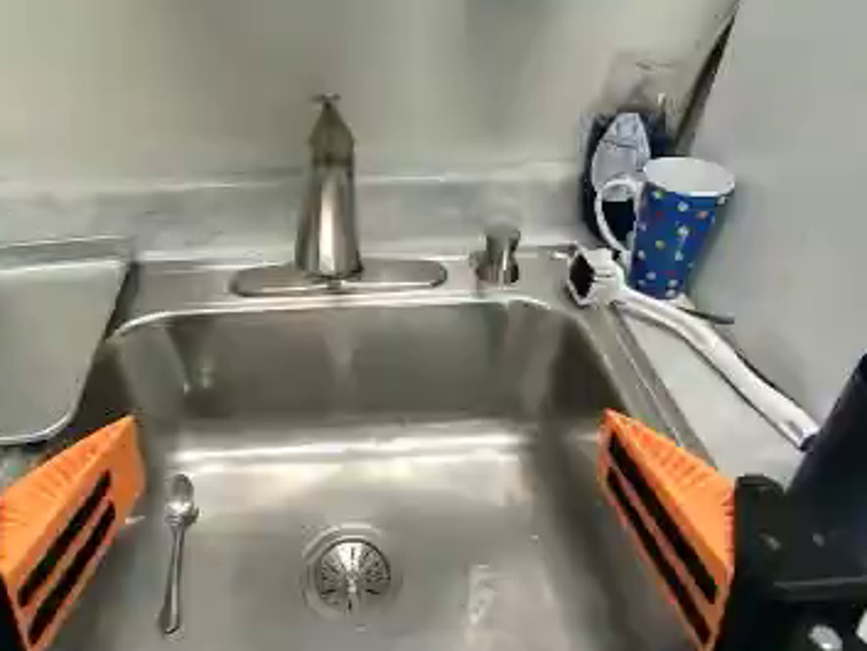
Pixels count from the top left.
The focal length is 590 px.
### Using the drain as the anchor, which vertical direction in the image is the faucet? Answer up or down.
up

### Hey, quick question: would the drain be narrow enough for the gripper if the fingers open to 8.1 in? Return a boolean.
true

